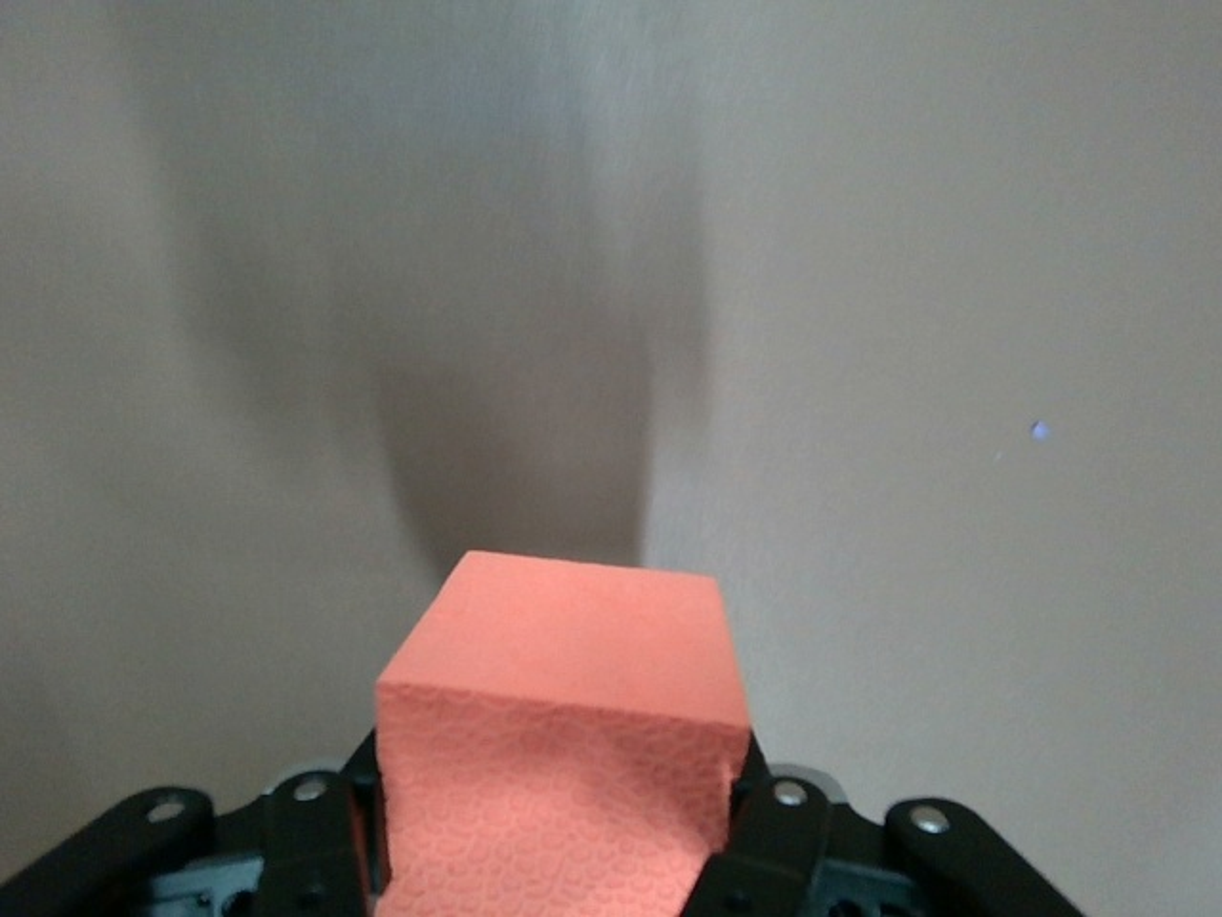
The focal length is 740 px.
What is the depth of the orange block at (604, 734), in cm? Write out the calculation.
True size ~ 5.9 cm
Edges: (379, 734), (749, 734)
Size in the image = 749 - 379 = 370 px
Distance from the camera = focal length * true size / size in the image = 740 * 5.9 / 370 = 11.8 cm
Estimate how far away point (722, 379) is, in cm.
22.0
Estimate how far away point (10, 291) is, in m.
0.201
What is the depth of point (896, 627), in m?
0.244
